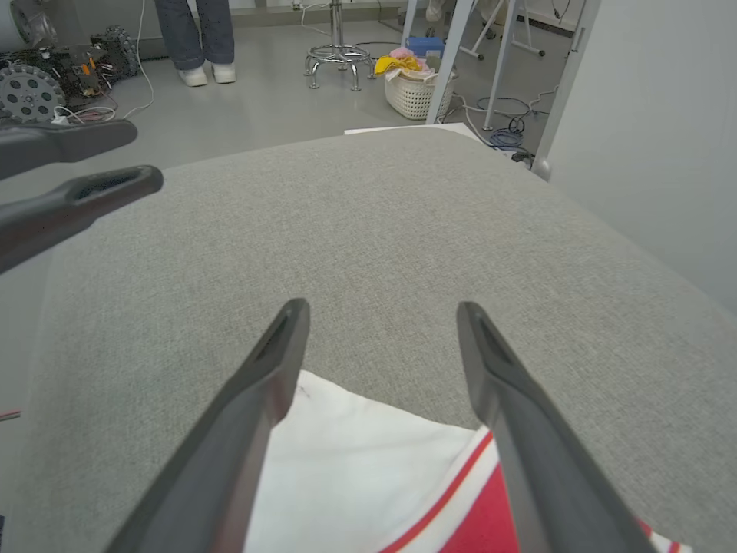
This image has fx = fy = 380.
The estimated depth of point (590, 390) from the camera is 8 in.
The garment @ (355, 461) is at a depth of 7 in.
The straight-line distance between point (408, 78) and the garment @ (355, 461) is 56 in.
Of the wheeled machine @ (33, 77) and point (40, 466), the camera is farther from the wheeled machine @ (33, 77).
Looking through the camera, point (323, 30) is about 107 in away.
